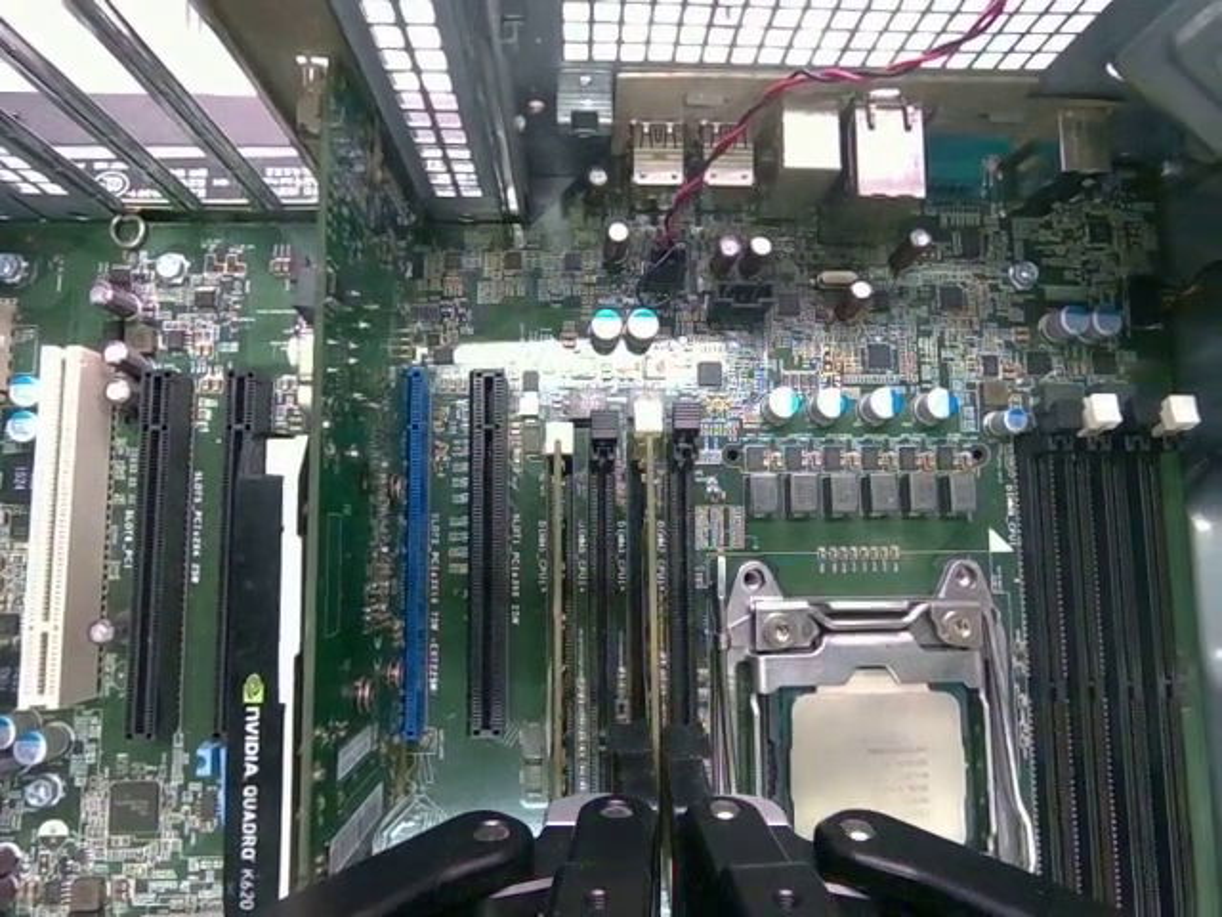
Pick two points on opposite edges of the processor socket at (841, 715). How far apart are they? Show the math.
Actual size ≈ 7.9 cm
Edge pixels: (714, 717), (1016, 714)
Size in the image = √((1016 − 714)² + (717 − 714)²) = 302 px
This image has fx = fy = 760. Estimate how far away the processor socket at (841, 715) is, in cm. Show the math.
Depth = focal length × actual size / size in the image = 760 × 7.9 / 302 = 19.9 cm
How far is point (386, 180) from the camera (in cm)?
16.1
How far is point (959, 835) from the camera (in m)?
0.184
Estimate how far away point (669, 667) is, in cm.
19.0
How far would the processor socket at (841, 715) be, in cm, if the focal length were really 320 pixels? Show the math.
Depth = focal length × actual size / size in the image = 320 × 7.9 / 302 = 8.4 cm
